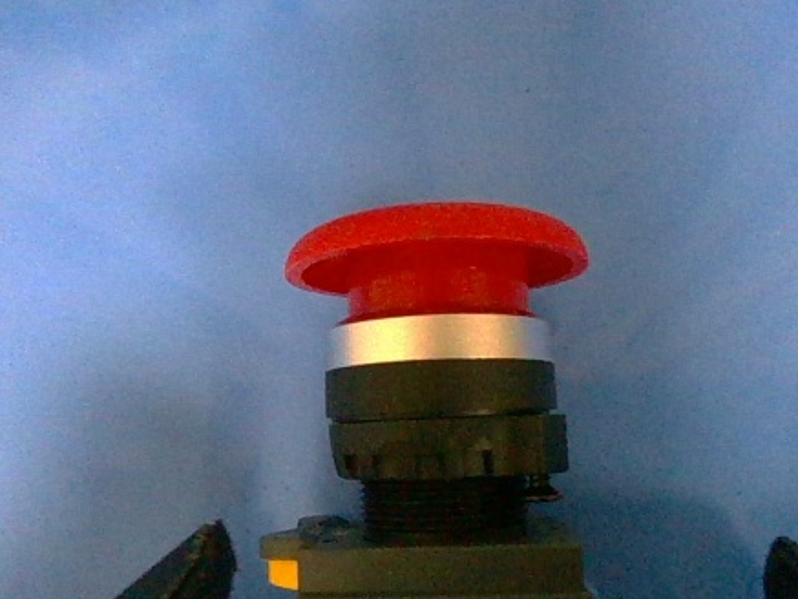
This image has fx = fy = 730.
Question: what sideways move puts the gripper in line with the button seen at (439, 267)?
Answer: left 0.7 centimetres

